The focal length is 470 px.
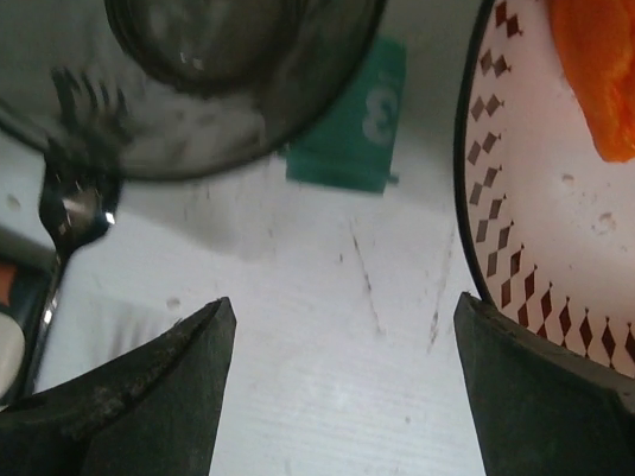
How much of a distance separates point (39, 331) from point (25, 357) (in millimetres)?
10

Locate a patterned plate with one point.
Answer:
[507,268]

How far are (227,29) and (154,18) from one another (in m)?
0.020

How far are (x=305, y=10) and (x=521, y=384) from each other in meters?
0.107

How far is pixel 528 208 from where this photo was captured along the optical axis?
0.147m

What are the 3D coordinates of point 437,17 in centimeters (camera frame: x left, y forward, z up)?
(-3.6, 13.7, 6.6)

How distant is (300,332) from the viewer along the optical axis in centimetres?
17.8

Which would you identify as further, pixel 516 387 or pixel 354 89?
pixel 354 89

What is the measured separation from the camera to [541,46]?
12.8 centimetres

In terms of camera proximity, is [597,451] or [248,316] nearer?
[597,451]

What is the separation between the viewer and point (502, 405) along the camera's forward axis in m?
0.099

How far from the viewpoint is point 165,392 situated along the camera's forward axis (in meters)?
0.084

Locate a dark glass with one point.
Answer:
[211, 43]

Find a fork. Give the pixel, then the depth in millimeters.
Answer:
(69, 220), 150 millimeters

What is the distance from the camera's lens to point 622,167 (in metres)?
0.149

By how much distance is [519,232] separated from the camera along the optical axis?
0.148 metres

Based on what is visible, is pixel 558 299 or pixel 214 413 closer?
pixel 214 413

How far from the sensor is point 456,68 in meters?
0.143

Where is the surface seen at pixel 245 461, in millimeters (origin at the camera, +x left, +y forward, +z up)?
(31, 200, -96)
